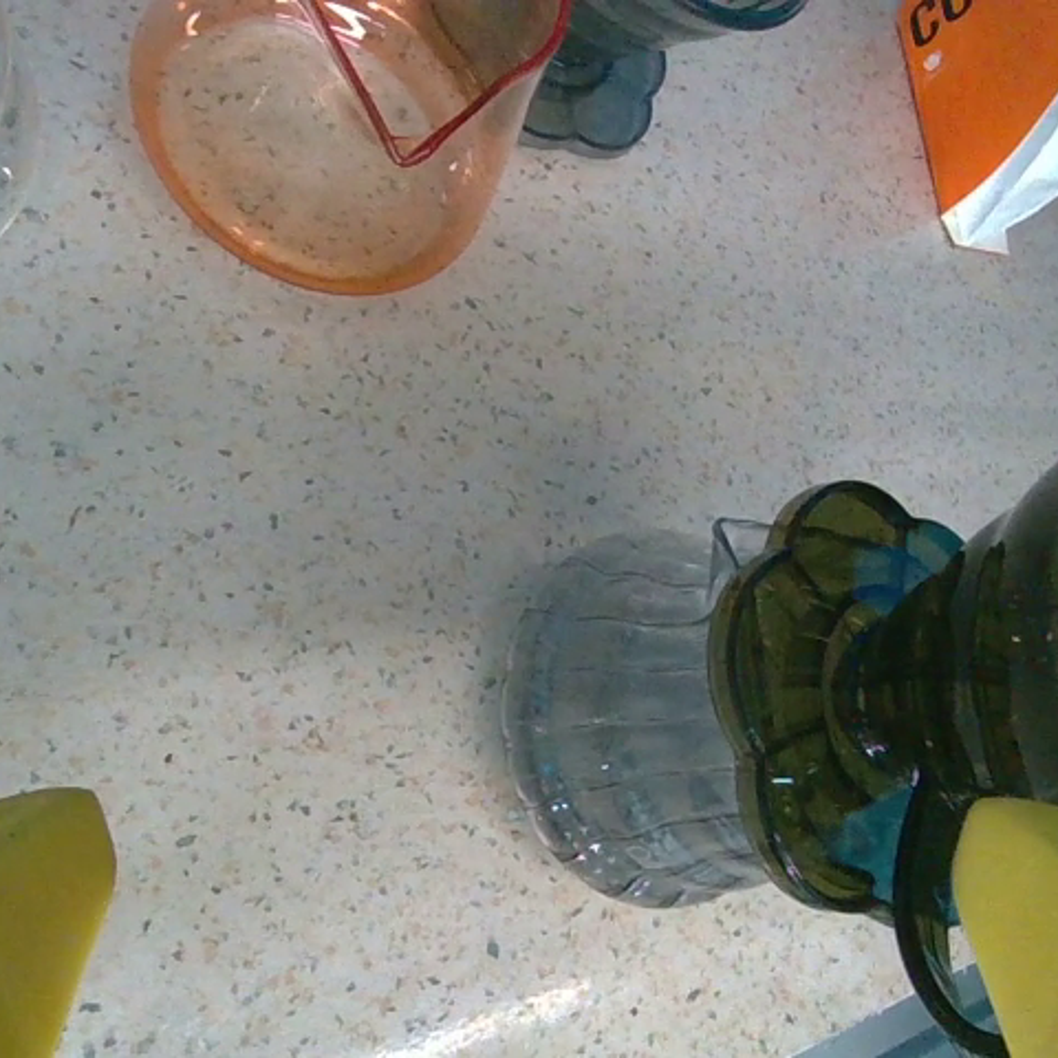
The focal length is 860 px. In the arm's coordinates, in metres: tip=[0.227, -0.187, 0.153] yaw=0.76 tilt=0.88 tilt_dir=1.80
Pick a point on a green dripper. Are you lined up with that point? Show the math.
Green dripper: at (1048, 662)
Going straight down, the gripper lands at: (233, 789)
Offset right in the picture ≈ 0.069 m
Offset up in the picture ≈ 0.022 m
Picture right, in the arm's axes = (cos(yaw), sin(yaw)) = (cos(0.76), sin(0.76)) = (0.725, 0.689)
Picture up, in the arm's axes = (-sin(yaw), cos(yaw)) = (-0.689, 0.725)
Move = offset right * picture right + offset up * picture up = 0.069 * (0.725, 0.689) + 0.022 * (-0.689, 0.725) = (0.035, 0.063) m
New position = tip + move = (0.227, -0.187) + (0.035, 0.063) = (0.262, -0.124) m
Distance to move = sqrt(0.035^2 + 0.063^2) = 0.072 m
Lined up (within 0.02 m)? 0.072 >= 0.02, so no
